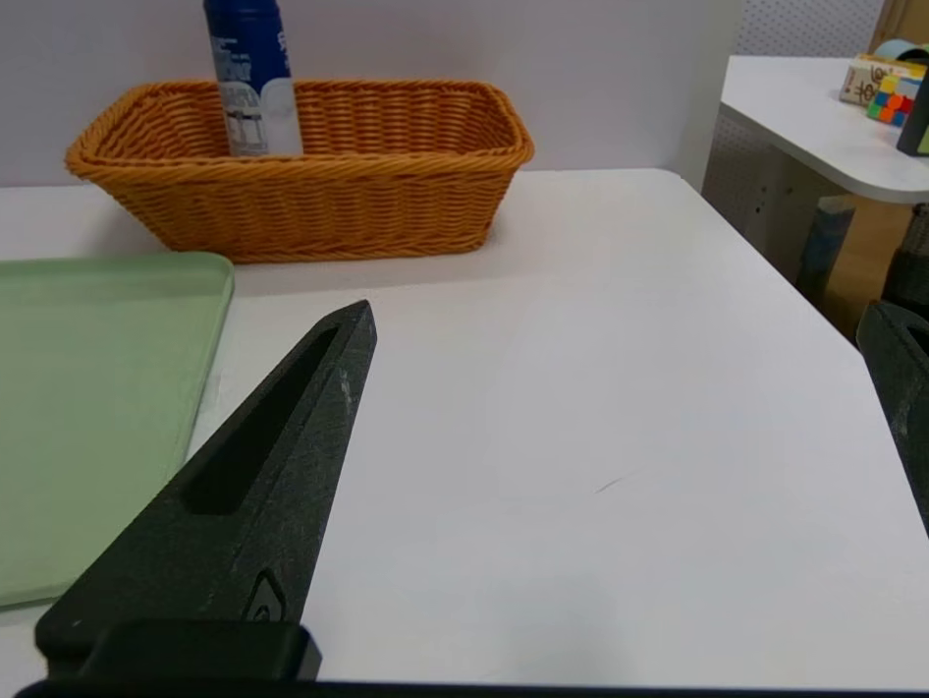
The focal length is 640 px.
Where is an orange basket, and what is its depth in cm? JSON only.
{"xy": [391, 190], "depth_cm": 42.7}
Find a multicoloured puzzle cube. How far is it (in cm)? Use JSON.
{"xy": [897, 91], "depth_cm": 84.1}
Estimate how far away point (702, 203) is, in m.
0.596
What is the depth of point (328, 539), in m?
0.279
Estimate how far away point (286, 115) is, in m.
0.449
